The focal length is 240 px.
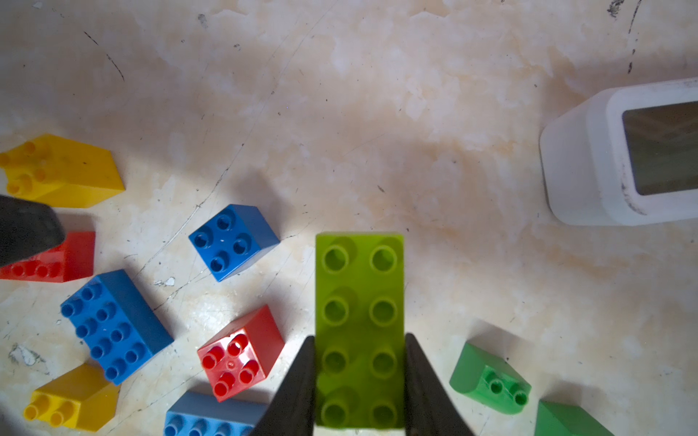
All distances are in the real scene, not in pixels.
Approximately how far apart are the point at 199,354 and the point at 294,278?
0.069m

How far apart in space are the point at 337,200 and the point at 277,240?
0.052 meters

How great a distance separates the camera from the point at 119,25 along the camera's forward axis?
185 mm

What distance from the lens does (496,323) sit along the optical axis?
0.181 m

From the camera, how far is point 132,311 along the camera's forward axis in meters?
0.168

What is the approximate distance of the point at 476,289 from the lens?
18.1cm

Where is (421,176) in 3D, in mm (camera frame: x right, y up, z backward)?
(53, 26, -182)

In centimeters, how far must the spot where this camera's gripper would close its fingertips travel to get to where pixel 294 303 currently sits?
9.7

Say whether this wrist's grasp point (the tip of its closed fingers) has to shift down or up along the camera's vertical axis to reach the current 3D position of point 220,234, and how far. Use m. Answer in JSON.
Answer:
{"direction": "up", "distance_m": 0.039}

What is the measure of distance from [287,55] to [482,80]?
0.148 metres

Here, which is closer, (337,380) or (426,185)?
(337,380)

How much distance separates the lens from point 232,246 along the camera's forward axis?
0.141m

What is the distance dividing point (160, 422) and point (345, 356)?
200 mm

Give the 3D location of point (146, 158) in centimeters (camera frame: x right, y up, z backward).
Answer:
(-15.5, 3.9, -18.4)

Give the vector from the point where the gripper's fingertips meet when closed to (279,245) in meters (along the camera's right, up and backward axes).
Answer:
(-0.054, 0.029, -0.087)

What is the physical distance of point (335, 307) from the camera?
0.082 metres

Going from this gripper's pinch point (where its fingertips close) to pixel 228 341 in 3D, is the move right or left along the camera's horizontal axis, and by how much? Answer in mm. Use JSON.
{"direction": "left", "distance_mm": 73}

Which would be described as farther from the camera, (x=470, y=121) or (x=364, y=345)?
(x=470, y=121)

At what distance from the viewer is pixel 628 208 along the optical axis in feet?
0.437

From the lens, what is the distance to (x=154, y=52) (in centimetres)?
18.5

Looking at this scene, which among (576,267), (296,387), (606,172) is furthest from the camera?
(576,267)

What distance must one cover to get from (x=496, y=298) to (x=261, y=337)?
0.548 feet

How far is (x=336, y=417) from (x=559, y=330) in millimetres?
188

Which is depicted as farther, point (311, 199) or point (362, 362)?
point (311, 199)

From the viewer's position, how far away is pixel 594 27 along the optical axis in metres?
0.184

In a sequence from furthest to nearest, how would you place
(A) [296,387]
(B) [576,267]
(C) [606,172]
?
(B) [576,267] → (C) [606,172] → (A) [296,387]

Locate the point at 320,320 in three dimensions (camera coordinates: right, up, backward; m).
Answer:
(-0.010, -0.033, -0.082)
